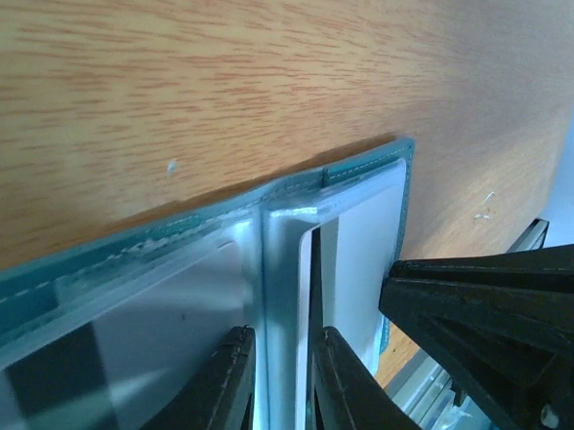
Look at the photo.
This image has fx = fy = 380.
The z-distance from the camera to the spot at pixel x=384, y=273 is 14.7 centimeters.
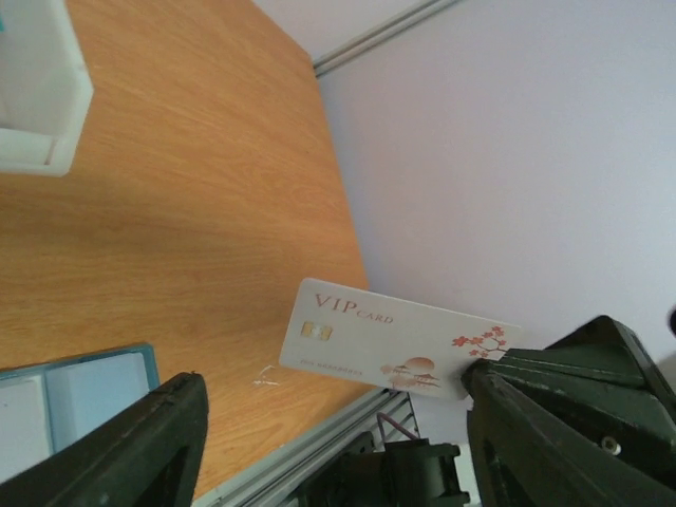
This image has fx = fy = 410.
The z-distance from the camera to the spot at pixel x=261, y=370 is 46.2 centimeters.
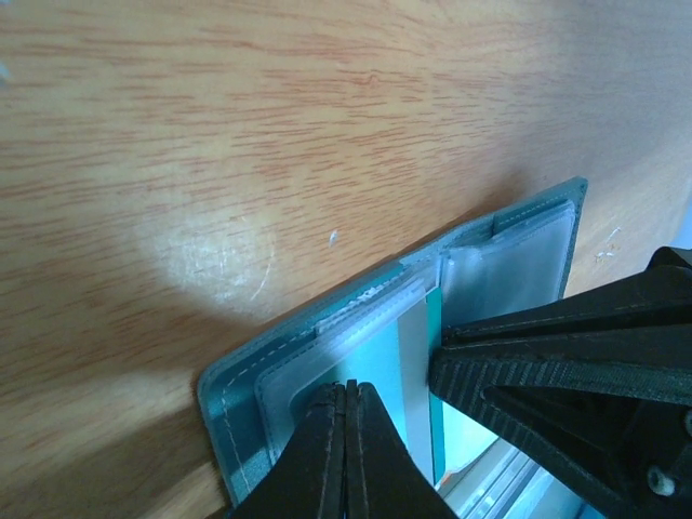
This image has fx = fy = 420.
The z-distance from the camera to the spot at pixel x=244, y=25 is 6.5 centimeters.
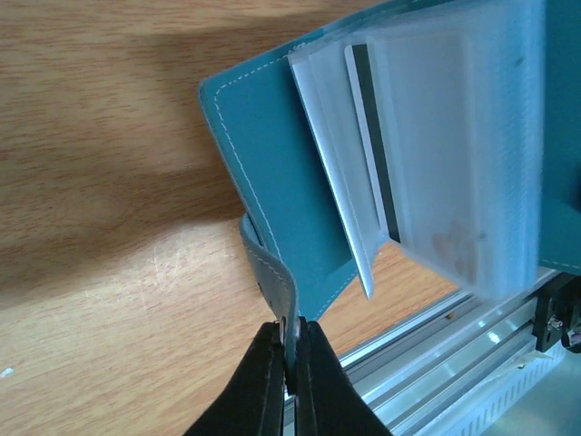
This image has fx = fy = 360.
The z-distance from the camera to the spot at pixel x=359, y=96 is 11.2 centimeters.
